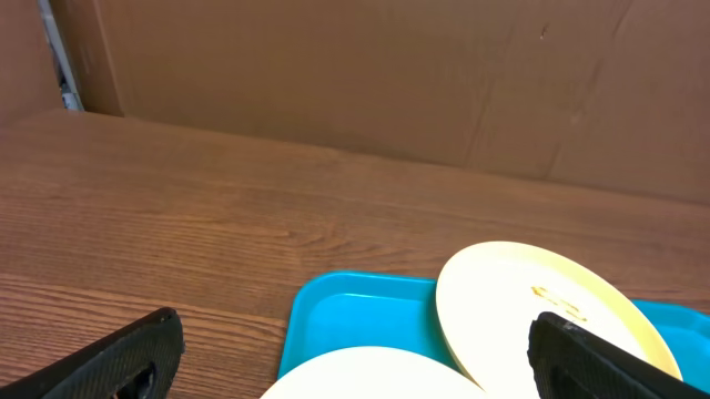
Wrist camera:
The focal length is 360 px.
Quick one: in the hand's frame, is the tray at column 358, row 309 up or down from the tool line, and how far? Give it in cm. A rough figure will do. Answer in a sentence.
Move the gripper 15 cm down.
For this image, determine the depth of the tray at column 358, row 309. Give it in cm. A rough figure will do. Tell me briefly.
About 31 cm.
